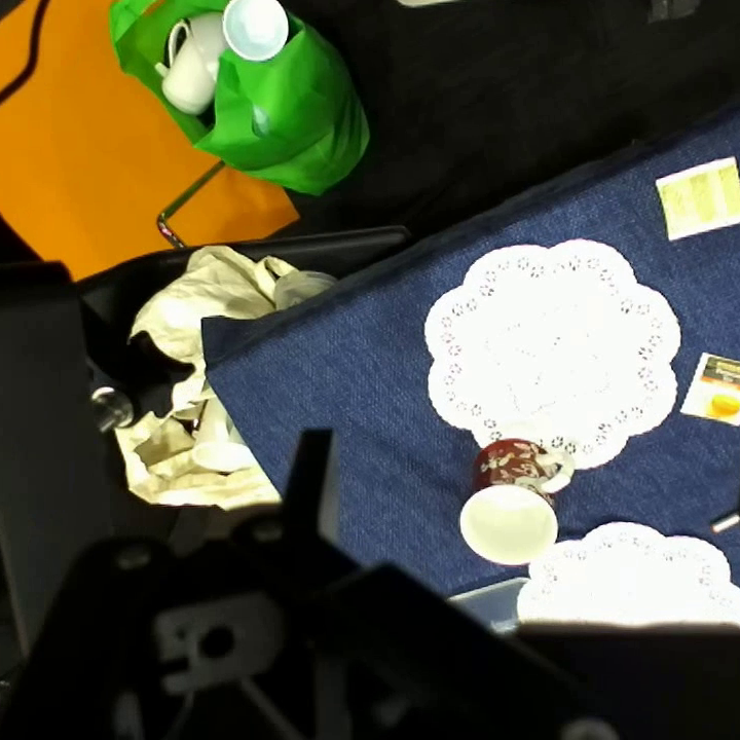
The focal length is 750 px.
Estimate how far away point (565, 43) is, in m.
1.324
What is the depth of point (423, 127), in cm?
142.3
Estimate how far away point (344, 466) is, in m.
0.841
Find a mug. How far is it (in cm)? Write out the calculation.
Pixel: (519, 471)
Endpoints: (498, 562), (531, 442)
Size in pixels = sqrt((531 - 498)**2 + (562 - 442)**2) = 124 px
True size ~ 12.4 cm
Depth = focal length * true size / size in pixels = 750 * 12.4 / 124 = 75.0 cm
